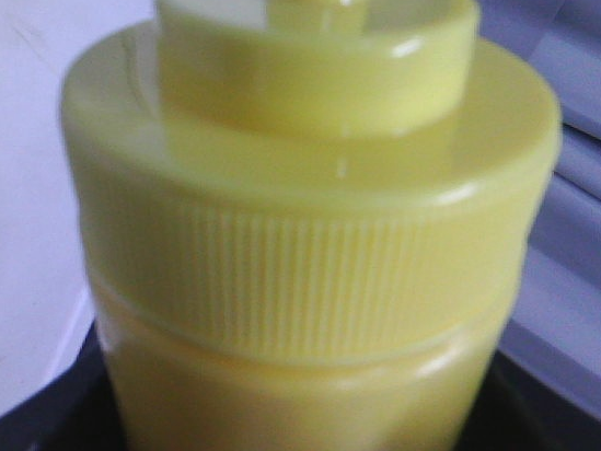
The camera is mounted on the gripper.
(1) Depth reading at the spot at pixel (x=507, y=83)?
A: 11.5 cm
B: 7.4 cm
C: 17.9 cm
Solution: B
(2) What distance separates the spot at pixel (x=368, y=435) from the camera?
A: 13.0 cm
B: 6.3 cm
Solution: B
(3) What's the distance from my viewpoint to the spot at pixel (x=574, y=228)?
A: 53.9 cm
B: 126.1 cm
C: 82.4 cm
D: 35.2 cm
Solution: C
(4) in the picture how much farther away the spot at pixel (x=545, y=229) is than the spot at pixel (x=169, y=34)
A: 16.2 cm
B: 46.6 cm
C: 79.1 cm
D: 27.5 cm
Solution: C
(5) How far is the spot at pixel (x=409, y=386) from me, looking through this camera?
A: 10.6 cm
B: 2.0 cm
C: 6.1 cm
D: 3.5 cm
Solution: C
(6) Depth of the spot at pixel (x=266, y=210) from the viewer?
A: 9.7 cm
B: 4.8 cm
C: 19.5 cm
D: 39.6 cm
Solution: B
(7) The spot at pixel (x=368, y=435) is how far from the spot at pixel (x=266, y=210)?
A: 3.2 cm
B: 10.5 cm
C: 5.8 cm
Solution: A
